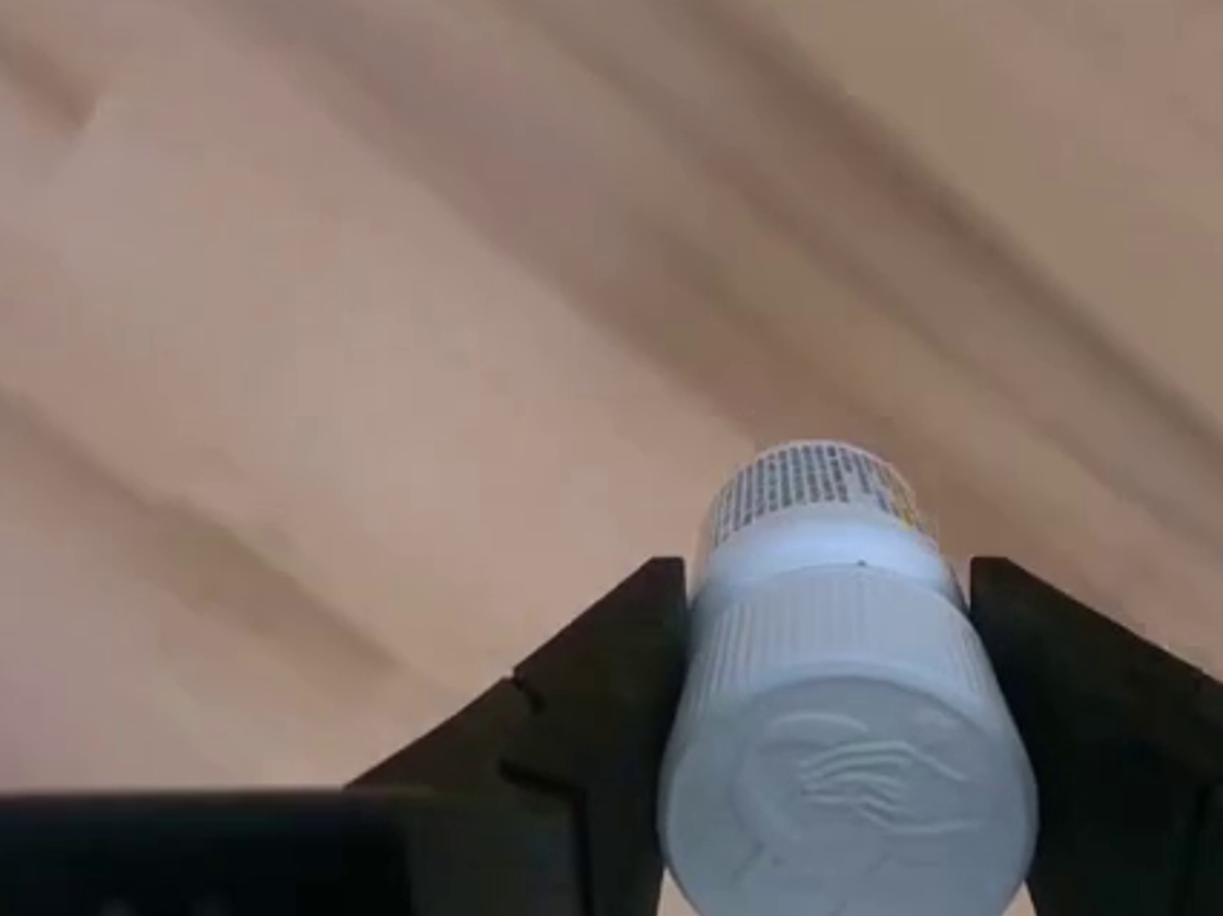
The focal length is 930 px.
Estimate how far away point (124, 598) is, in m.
0.257
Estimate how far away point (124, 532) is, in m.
0.252
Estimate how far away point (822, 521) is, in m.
0.099
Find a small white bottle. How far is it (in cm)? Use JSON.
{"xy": [848, 785], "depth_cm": 7.7}
